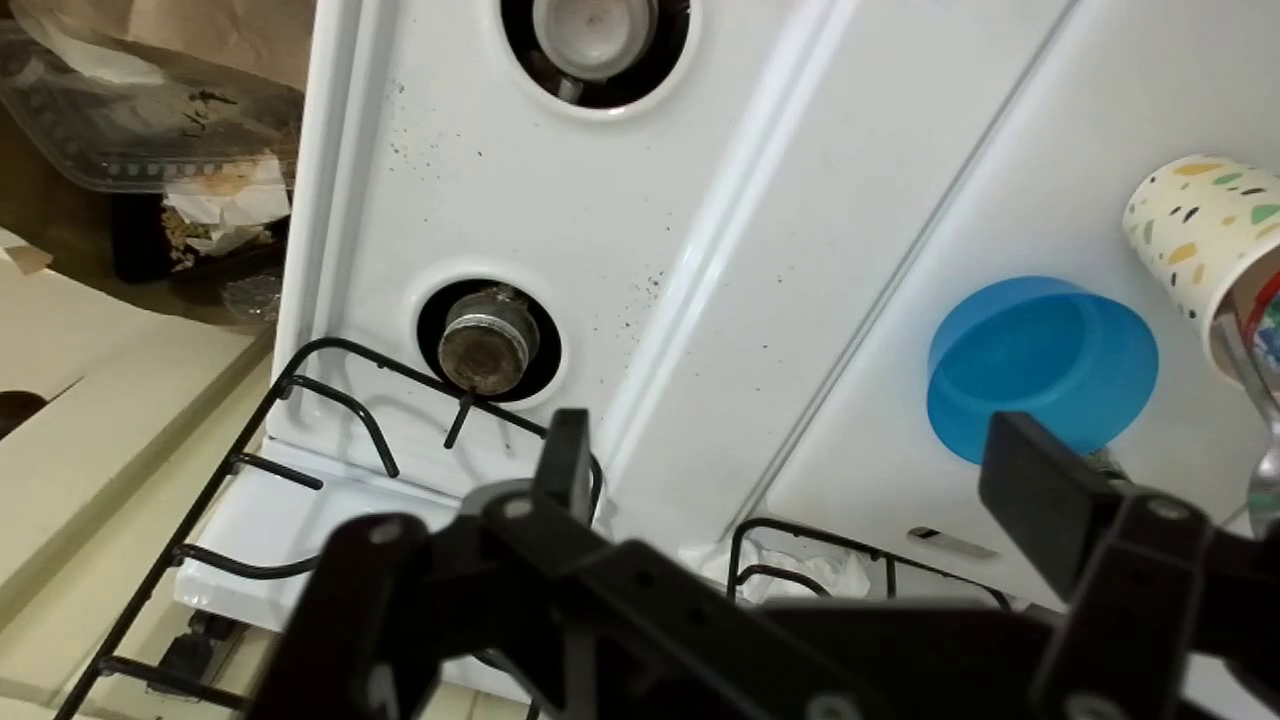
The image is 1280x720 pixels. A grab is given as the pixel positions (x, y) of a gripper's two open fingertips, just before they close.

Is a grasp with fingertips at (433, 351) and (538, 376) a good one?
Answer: Yes

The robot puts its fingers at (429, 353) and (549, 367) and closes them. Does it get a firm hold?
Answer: Yes

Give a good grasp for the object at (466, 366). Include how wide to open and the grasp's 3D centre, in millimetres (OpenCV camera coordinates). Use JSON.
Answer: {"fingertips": [[427, 340], [545, 374]], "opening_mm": 85, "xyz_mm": [-109, -4, 504]}

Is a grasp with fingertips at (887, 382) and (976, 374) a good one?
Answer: Yes

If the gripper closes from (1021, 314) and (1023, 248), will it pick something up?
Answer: Yes

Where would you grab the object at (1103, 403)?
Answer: [[1009, 324], [1025, 246]]

